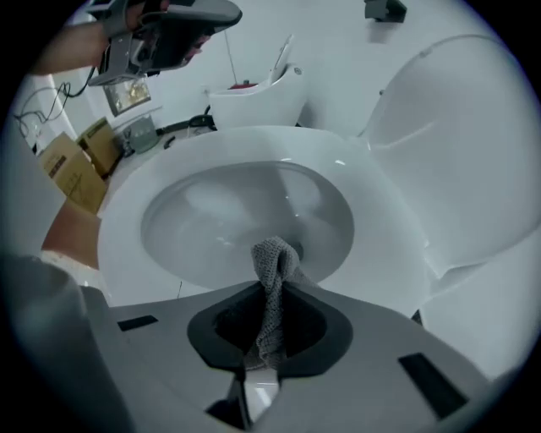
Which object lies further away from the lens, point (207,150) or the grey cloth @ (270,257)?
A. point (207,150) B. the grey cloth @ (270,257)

A

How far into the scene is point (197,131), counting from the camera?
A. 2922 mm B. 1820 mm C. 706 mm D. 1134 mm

D

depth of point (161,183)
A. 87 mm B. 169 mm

B

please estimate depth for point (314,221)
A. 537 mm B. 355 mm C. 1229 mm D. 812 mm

B

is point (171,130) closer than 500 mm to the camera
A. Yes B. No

B

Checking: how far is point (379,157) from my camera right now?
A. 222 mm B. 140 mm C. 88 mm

A

